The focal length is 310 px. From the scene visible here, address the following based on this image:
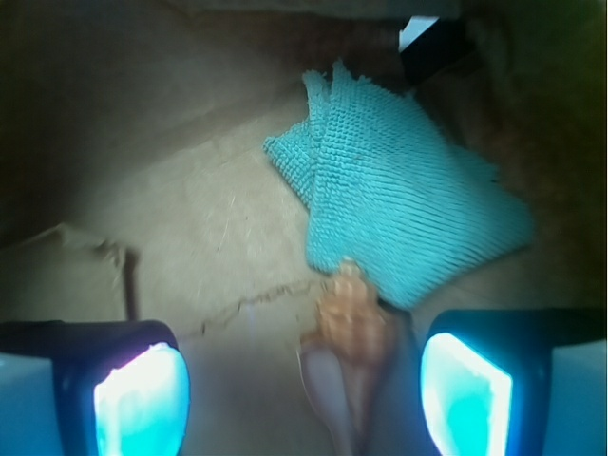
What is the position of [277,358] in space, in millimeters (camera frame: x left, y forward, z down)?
(4, 118, 48)

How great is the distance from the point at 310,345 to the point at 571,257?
10.5cm

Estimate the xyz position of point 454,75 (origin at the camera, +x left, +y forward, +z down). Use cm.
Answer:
(-6.6, 12.0, -6.3)

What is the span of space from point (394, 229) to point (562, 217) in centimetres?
6.8

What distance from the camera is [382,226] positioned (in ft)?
0.344

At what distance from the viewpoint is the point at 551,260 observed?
0.116 m

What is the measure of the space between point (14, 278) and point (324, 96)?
147 mm

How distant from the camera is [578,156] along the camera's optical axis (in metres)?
0.093

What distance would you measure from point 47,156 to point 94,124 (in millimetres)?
23

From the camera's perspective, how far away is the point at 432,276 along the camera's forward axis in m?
0.102

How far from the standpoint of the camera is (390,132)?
10.9 cm

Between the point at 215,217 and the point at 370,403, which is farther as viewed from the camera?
the point at 215,217

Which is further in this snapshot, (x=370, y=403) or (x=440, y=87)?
(x=440, y=87)

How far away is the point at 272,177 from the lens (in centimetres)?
13.2

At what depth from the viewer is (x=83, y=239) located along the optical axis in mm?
126

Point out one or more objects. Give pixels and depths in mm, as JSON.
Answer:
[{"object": "teal cloth", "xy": [399, 208], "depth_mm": 104}, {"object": "brown paper floor", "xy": [191, 228], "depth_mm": 129}]

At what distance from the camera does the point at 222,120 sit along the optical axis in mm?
133
